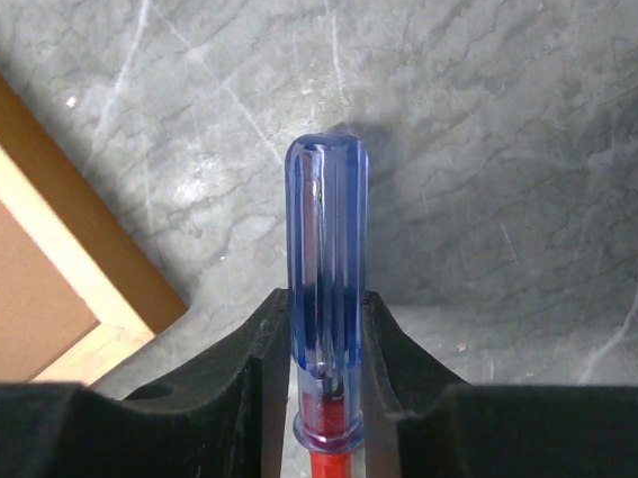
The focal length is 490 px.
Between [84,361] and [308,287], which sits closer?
[308,287]

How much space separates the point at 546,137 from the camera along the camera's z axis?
125 mm

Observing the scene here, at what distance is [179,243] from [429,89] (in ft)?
0.323

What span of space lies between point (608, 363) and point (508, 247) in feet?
0.151

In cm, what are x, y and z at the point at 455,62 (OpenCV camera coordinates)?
(3.6, -4.6, 12.6)

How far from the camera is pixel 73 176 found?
17.3 centimetres

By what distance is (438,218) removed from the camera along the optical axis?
0.141m

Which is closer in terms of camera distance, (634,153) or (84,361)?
(634,153)

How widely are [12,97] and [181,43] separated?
0.068 m

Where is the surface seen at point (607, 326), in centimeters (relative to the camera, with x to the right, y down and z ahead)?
(8.3, 2.5, 13.5)

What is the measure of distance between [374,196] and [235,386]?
8.2cm

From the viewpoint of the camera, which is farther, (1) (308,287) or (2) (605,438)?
(1) (308,287)

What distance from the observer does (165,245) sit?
0.175 meters

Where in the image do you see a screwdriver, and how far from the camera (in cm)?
[326, 230], 12.9 cm

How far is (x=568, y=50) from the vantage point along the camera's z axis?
4.60 inches

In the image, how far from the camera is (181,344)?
18.8cm

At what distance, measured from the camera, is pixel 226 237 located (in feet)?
0.544

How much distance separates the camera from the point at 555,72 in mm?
119
